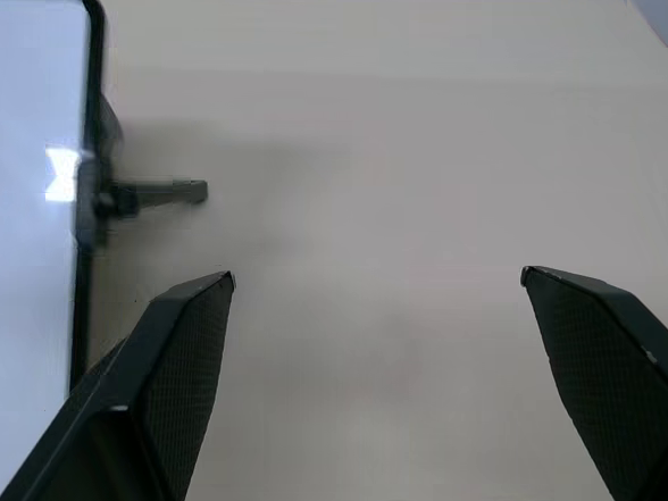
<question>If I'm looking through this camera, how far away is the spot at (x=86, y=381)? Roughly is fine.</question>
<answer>Approximately 0.06 metres</answer>
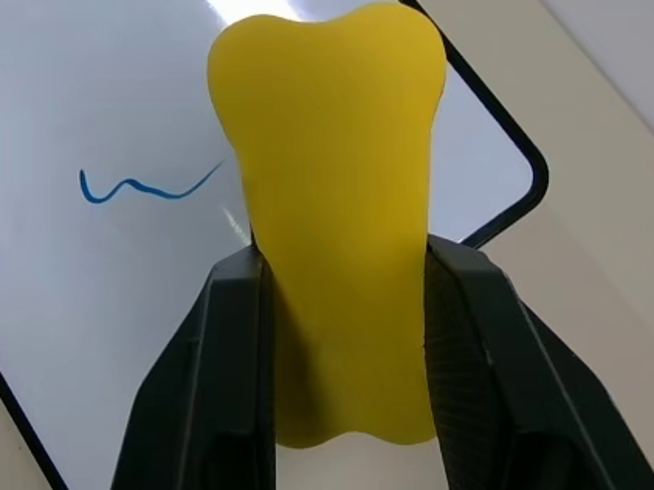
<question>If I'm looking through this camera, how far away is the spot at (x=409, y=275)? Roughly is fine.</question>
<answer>Approximately 0.09 metres</answer>
